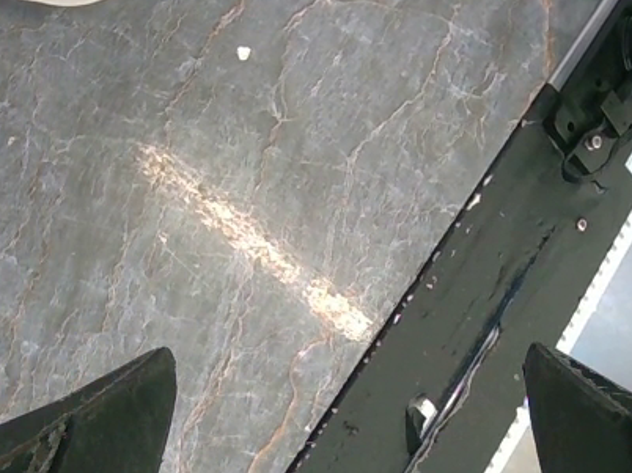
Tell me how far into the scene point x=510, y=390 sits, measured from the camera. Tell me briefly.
Around 378 mm.
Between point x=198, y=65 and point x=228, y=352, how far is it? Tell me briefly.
139 mm
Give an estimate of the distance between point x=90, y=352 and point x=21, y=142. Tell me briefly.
95 mm or so.
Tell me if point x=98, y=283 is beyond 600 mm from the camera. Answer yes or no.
no
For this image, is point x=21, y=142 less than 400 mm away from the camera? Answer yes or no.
yes
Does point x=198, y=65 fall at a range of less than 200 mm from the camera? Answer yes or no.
no
